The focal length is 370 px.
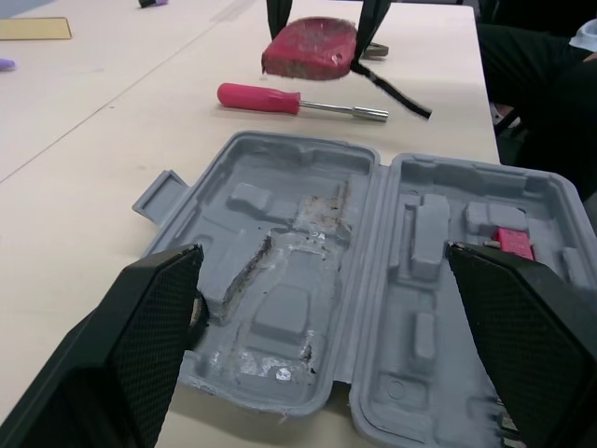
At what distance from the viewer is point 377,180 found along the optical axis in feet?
0.840

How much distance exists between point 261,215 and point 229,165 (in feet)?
0.214

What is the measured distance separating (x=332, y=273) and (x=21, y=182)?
0.888 feet

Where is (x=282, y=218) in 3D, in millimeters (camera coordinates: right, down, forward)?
(-10, -4, 239)

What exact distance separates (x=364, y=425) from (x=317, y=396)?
0.021 m

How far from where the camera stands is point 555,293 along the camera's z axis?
0.065m

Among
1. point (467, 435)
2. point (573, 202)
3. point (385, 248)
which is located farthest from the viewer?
point (573, 202)

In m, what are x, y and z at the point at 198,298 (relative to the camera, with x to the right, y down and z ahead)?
(-0.051, 0.038, 0.190)

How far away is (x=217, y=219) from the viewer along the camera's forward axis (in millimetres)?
242

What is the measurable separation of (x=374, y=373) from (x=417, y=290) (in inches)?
2.20

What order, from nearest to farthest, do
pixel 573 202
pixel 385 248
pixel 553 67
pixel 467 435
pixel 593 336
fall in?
pixel 593 336 < pixel 467 435 < pixel 385 248 < pixel 573 202 < pixel 553 67

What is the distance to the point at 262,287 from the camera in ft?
0.679

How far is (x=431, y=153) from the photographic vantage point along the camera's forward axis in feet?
1.024

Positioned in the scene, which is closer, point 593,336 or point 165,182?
point 593,336

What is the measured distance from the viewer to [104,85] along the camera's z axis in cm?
43.1

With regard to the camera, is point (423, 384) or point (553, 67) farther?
point (553, 67)

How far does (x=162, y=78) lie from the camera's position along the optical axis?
439 mm

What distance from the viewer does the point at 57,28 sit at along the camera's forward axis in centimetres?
55.5

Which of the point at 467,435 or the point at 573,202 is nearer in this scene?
the point at 467,435

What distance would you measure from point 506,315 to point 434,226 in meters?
0.154

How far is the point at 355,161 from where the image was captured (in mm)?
281

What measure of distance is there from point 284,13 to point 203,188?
0.139 m

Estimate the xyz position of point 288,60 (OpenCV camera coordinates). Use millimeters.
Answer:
(-6, -109, 242)
